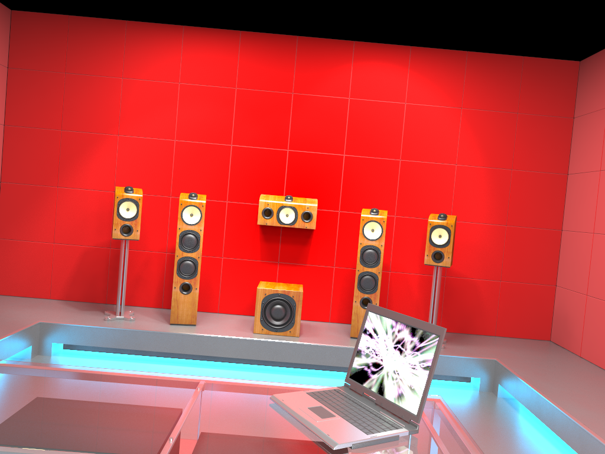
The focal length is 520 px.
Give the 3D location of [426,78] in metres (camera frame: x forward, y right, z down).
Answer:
(4.62, 1.09, -1.30)

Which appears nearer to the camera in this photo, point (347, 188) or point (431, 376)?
point (431, 376)

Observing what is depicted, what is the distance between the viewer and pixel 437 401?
1657mm

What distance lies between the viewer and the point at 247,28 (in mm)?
4593

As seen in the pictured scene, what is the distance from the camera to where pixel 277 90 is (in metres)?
4.61

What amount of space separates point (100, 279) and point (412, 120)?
3110mm

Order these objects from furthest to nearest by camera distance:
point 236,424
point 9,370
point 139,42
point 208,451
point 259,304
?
1. point 139,42
2. point 259,304
3. point 9,370
4. point 236,424
5. point 208,451

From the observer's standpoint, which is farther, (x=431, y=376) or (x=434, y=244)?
(x=434, y=244)

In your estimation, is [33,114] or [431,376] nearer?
[431,376]

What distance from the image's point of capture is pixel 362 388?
5.23 ft

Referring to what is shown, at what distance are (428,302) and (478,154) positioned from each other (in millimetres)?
1389

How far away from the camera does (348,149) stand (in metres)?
4.64

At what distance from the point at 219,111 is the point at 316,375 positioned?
238 cm

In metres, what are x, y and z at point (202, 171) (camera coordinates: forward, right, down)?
(4.63, -0.88, -0.49)

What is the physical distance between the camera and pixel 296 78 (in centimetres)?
460

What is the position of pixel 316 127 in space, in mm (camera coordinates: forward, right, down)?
(4623, 122, -878)

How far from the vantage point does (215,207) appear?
464cm

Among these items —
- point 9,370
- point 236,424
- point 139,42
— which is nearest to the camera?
point 236,424

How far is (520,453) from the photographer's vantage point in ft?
9.61

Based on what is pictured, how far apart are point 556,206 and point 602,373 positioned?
1524mm

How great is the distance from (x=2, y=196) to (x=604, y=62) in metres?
5.21

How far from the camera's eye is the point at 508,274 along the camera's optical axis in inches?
185

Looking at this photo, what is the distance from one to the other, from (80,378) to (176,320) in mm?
2564
